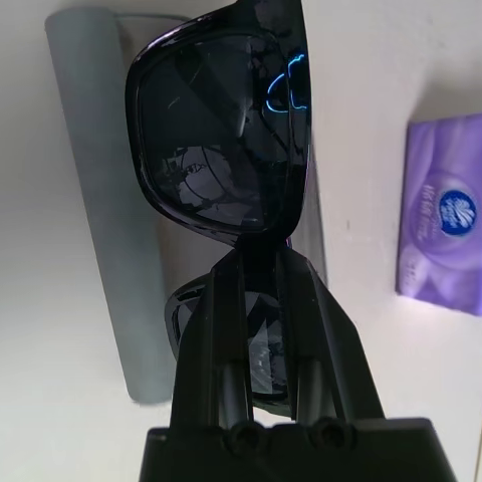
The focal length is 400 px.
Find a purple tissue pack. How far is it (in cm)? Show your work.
Position in the image: (472, 226)
Endpoints: (460, 311), (481, 114)
Size in pixels = √((481 − 460)² + (311 − 114)²) = 198 px
Real size ≈ 11.2 cm
Depth = focal length × real size ÷ size in pixels = 400 × 11.2 ÷ 198 = 22.6 cm
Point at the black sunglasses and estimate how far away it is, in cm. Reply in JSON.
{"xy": [221, 119], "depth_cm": 11.2}
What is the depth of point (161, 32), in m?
0.173
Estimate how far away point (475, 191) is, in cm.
21.9
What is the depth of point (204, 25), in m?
0.106
